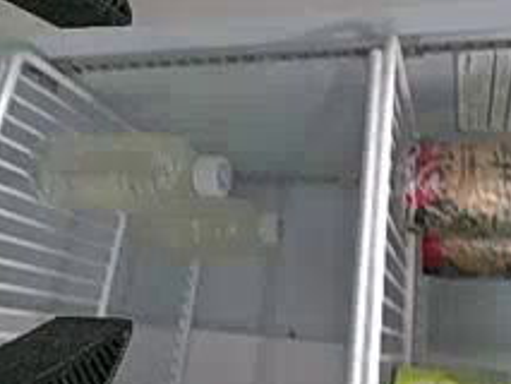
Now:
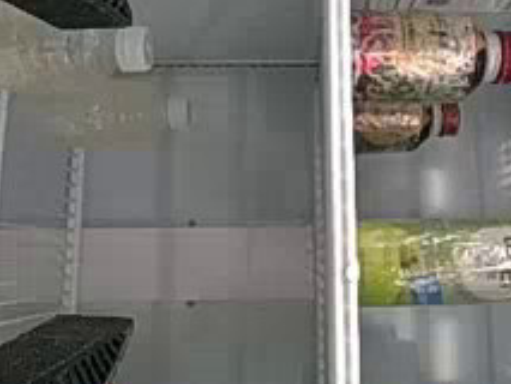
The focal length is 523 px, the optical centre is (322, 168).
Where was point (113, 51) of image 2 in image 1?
[192, 179]
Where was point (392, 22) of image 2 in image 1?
[452, 154]
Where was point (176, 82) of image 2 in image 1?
[289, 194]
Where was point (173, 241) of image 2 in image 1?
[273, 351]
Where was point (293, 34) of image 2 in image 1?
hidden
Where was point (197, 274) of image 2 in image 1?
out of view
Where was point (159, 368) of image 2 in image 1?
out of view
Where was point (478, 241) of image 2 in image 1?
out of view
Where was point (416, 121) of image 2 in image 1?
out of view
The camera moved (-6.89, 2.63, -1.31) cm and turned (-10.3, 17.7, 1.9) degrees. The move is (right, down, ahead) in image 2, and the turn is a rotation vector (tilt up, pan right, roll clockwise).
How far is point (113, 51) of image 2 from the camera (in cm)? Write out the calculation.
Match in image 1: (192, 179)
Lens distortion: small
Corrected for the turn = (192, 179) rotated by (10.3, -17.7, -1.9) degrees = (-5, 86)
Shift in x = -5 − 113 = -118 px
Pixels from centre = -5 − 322 = -327 px
Depth = (focal length × move right − pixels from centre × move ahead) / shift = (523 × (-6.89) − (-327) × (-1.31)) / (-118) = (-3603.47 − 428.37) / (-118) = -4031.84 / (-118) = 34.2 cm
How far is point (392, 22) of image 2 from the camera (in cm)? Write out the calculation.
Match in image 1: (452, 154)
Lens distortion: small
Corrected for the turn = (452, 154) rotated by (10.3, -17.7, -1.9) degrees = (286, 58)
Shift in x = 286 − 392 = -106 px
Pixels from centre = 286 − 322 = -36 px
Depth = (focal length × move right − pixels from centre × move ahead) / shift = (523 × (-6.89) − (-36) × (-1.31)) / (-106) = (-3603.47 − 47.16) / (-106) = -3650.63 / (-106) = 34.4 cm
